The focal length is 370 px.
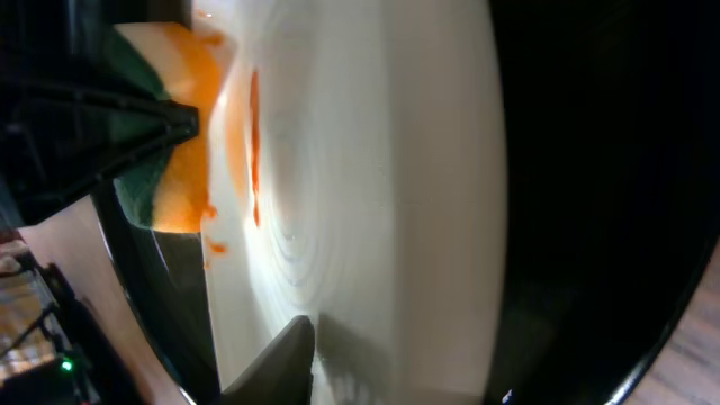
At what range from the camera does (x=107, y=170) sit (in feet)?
0.51

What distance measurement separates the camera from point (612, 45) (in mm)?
86

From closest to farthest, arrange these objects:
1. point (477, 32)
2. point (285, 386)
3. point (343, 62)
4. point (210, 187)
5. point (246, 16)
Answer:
point (285, 386) → point (477, 32) → point (343, 62) → point (246, 16) → point (210, 187)

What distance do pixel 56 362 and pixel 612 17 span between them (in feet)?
1.79

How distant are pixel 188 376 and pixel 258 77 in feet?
0.69

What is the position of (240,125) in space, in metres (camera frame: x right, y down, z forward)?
(-0.052, -0.034, 0.162)

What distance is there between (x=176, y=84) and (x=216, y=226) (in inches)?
2.73

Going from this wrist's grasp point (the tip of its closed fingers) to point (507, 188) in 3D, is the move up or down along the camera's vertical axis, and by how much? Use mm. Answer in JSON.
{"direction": "up", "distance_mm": 39}

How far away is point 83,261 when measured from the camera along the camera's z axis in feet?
1.41

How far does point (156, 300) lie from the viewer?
0.911 feet

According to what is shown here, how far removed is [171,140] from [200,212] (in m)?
0.04

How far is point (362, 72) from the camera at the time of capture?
11.8 centimetres

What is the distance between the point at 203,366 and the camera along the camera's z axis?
0.25 metres

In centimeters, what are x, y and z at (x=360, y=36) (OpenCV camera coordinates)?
(0.1, -5.3, 11.7)

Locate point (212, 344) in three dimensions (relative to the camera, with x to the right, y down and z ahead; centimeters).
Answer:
(-9.7, 9.6, 24.4)

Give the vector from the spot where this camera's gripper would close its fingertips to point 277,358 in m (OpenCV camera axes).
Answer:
(-0.015, -0.005, -0.026)

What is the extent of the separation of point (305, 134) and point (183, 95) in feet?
0.21

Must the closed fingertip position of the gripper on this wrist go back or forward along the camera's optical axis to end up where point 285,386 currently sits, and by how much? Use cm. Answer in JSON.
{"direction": "back", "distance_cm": 3.0}

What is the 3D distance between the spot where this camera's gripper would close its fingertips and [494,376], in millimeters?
55

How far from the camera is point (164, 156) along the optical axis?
0.17m

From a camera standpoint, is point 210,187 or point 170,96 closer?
point 170,96

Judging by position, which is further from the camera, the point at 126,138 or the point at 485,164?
the point at 126,138

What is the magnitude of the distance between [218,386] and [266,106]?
0.20 meters

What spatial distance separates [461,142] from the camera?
0.349ft

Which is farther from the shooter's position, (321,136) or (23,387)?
(23,387)

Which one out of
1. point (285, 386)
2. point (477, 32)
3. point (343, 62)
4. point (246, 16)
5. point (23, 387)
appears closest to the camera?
point (285, 386)

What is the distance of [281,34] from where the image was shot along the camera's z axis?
0.14 m
